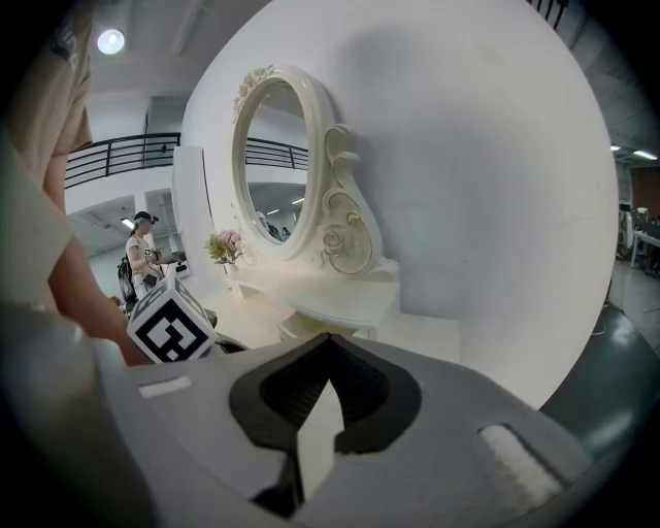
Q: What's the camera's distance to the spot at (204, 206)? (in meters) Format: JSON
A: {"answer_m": 1.056}
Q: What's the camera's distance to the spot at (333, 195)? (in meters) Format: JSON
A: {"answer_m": 0.301}
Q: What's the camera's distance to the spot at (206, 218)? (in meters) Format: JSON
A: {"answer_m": 1.078}
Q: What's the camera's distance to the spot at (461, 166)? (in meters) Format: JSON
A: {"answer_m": 0.197}
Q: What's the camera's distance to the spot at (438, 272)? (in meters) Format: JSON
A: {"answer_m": 0.276}
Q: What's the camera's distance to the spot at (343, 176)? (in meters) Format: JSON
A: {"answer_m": 0.285}
